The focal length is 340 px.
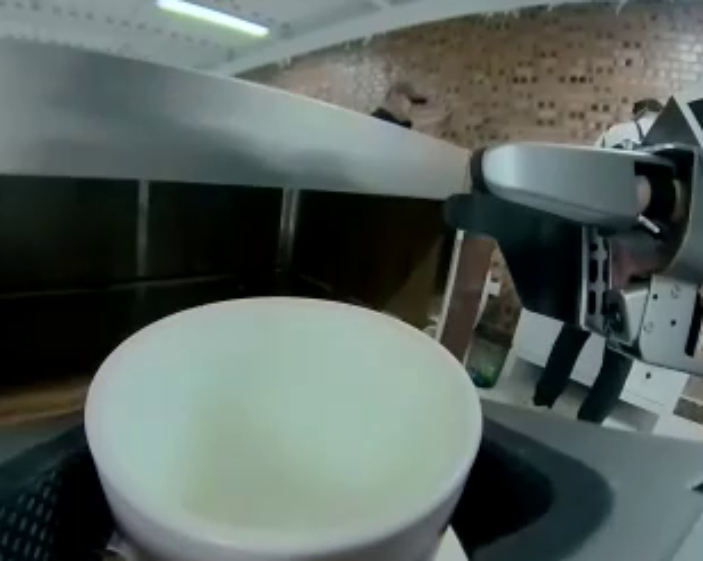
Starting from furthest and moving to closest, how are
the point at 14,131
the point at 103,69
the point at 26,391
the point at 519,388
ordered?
the point at 519,388 → the point at 26,391 → the point at 103,69 → the point at 14,131

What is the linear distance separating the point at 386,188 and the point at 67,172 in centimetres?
31.8

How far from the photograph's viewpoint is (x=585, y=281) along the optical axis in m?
0.21

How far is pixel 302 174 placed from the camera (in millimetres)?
295

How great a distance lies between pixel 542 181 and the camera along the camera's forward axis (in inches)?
5.79

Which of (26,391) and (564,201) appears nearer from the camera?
(564,201)

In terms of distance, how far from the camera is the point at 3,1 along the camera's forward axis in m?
1.98

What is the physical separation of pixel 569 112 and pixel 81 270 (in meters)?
2.79

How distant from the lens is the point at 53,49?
0.420 feet

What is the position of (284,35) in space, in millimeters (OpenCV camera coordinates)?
(-791, -3257, 3824)

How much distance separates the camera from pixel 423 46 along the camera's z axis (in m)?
2.70

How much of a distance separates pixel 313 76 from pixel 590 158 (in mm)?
4208

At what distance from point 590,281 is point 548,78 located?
106.18 inches

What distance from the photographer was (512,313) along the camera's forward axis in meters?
2.53

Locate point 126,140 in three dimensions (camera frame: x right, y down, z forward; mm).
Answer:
(-144, -89, 180)

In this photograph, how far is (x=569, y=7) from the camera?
1889mm

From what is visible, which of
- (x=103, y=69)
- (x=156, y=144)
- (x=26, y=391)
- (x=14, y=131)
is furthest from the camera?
(x=26, y=391)

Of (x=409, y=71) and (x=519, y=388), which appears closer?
(x=519, y=388)

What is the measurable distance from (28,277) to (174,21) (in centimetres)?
487.4

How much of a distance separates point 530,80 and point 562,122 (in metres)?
0.39

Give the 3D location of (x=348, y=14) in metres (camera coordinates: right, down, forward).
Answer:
(0.072, -2.882, 3.133)

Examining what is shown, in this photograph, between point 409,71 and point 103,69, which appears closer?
point 103,69

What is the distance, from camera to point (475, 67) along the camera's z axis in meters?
2.44
